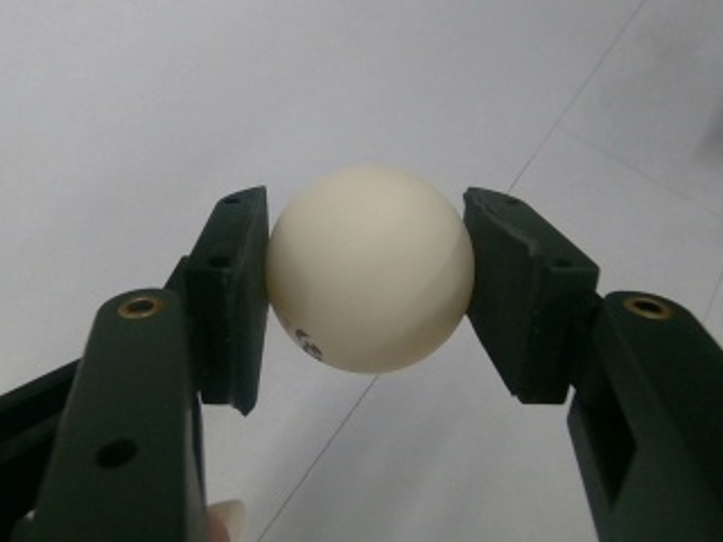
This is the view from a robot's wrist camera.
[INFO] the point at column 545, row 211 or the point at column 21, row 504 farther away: the point at column 545, row 211
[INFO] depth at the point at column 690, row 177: 9.5 inches
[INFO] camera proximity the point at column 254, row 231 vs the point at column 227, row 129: the point at column 254, row 231
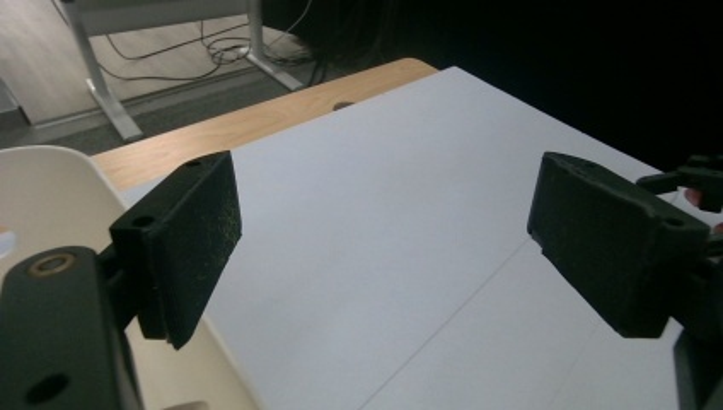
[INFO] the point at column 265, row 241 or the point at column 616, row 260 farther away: the point at column 265, row 241
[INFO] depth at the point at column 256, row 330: 11.1 inches
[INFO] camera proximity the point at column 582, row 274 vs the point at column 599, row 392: the point at column 582, row 274
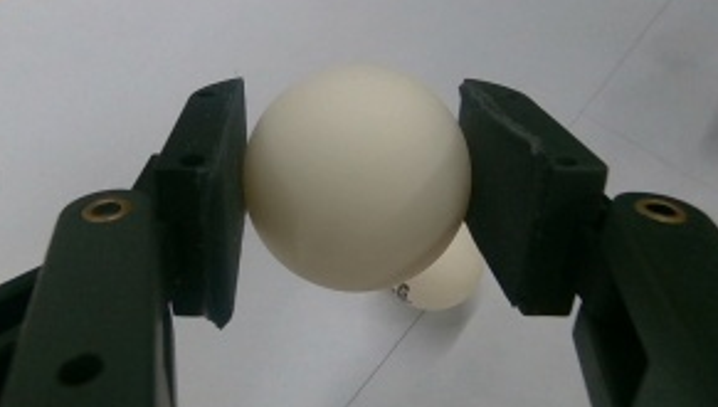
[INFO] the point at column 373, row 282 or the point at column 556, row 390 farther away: the point at column 556, row 390
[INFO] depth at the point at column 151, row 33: 11.5 inches
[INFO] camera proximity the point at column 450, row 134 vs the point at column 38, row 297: the point at column 38, row 297
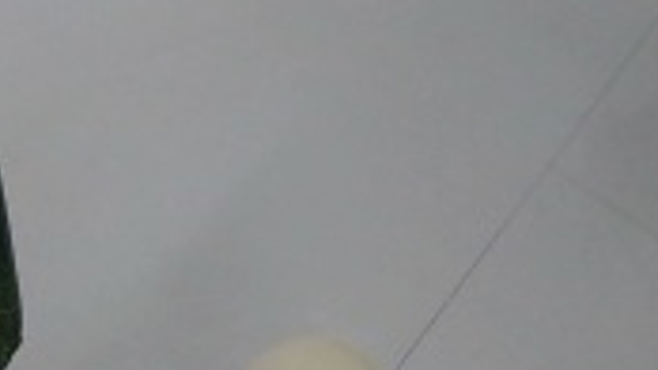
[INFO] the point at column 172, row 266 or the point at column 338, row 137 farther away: the point at column 338, row 137
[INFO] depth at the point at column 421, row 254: 10.7 inches
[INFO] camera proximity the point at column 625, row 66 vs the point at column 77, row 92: the point at column 77, row 92
